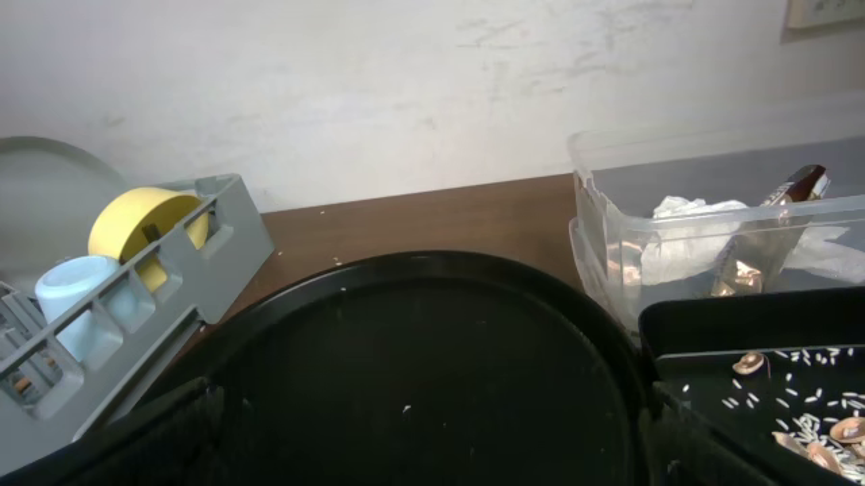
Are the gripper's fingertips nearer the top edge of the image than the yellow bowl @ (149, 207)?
No.
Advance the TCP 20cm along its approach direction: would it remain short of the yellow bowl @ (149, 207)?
Yes
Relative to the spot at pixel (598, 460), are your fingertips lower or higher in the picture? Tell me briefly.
The fingertips are higher in the picture.
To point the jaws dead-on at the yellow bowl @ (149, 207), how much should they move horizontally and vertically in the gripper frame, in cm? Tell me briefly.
Go 26.1cm left and 6.7cm down.
